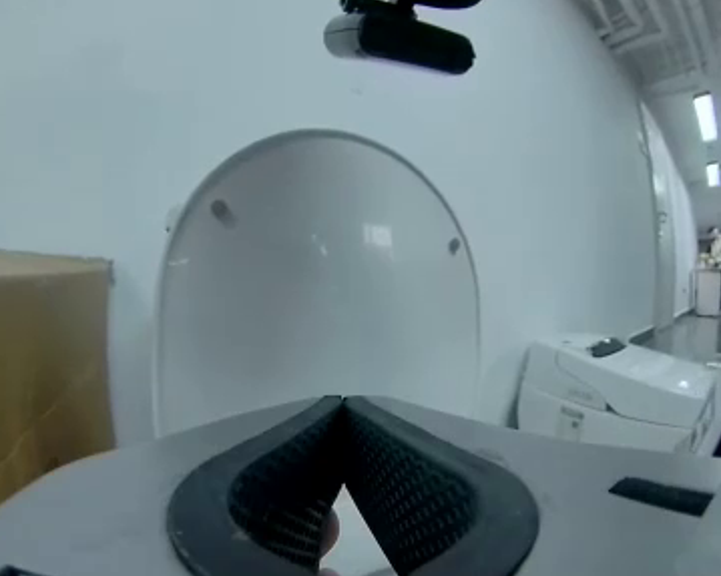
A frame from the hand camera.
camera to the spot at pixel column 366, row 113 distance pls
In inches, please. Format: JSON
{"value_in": 21.6}
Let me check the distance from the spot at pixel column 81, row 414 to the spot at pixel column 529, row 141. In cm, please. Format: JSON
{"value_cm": 120.8}
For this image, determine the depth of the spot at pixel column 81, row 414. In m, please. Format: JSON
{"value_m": 0.250}
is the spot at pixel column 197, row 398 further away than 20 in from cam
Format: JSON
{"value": false}
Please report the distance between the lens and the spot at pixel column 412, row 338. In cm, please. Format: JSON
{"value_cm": 33.5}
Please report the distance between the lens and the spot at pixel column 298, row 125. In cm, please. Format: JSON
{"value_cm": 48.0}
